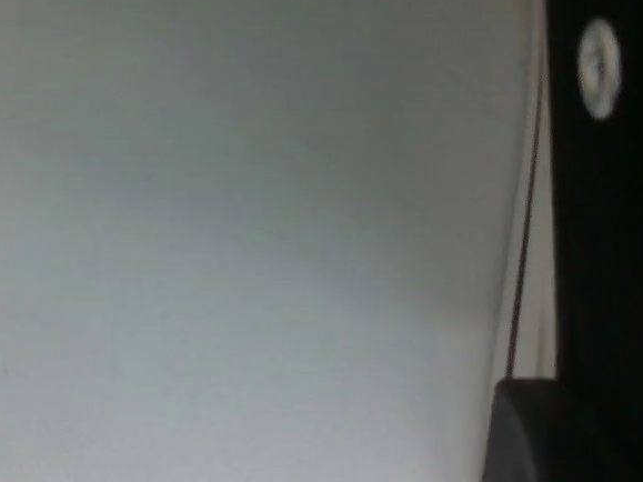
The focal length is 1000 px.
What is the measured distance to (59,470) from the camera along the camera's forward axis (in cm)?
13.8

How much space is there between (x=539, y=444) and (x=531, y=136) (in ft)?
0.158

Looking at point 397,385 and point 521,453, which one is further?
point 397,385

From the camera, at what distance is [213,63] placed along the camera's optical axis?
5.04 inches

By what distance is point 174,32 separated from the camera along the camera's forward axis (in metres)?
0.126

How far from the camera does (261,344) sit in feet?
0.459

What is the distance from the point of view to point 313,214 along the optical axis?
13.6cm

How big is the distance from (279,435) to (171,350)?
0.021 m

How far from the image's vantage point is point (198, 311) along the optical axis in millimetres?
136

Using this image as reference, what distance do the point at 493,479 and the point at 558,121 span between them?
0.044 m

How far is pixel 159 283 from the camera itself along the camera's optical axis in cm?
13.4

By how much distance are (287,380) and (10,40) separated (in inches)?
2.35

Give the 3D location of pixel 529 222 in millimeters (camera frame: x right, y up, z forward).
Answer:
(28, 3, 139)

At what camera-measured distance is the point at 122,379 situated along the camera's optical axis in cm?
13.7

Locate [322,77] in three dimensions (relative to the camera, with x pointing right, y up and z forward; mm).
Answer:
(0, 21, 131)

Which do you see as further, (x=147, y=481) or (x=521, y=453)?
(x=147, y=481)

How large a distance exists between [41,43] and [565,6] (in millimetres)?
64

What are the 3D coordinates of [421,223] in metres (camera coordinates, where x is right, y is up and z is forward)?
(0.013, 0.002, 0.139)

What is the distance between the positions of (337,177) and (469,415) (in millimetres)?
41

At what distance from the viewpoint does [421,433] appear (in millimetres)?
148

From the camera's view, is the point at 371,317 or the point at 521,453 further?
the point at 371,317
